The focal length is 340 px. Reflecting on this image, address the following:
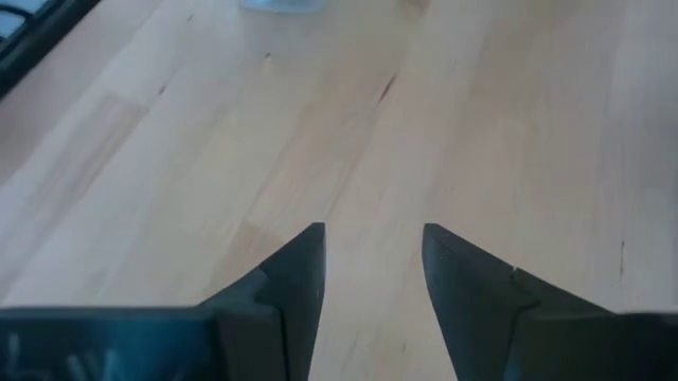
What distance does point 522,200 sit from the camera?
0.209 m

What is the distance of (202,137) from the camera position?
21.8cm

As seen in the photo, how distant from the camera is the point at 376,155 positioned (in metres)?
0.217

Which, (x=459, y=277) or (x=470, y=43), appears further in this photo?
(x=470, y=43)

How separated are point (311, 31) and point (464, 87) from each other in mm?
119

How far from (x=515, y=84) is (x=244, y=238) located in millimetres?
212

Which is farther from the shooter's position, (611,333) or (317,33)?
(317,33)

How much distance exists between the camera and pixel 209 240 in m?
0.193

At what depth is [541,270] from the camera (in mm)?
193

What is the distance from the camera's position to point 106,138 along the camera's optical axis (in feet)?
0.707

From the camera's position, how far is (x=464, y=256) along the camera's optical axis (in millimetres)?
80

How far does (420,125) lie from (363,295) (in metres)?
0.115

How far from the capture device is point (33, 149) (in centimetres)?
21.1

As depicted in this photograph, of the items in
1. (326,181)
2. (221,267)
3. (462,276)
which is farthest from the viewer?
(326,181)

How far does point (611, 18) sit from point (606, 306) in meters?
0.229

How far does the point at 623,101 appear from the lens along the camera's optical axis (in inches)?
9.45

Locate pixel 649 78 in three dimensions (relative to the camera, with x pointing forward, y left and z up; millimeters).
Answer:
(248, -228, 81)

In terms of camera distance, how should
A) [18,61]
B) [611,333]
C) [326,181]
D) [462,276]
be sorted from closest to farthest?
[611,333]
[462,276]
[326,181]
[18,61]

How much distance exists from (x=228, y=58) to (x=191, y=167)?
87 mm

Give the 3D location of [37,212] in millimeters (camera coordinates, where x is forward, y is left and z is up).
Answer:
(196, 174, -13)

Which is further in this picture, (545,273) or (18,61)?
(18,61)

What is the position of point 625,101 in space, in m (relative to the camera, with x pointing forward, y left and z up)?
(0.240, -0.203, 0.063)

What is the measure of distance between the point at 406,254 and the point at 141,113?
0.191 m
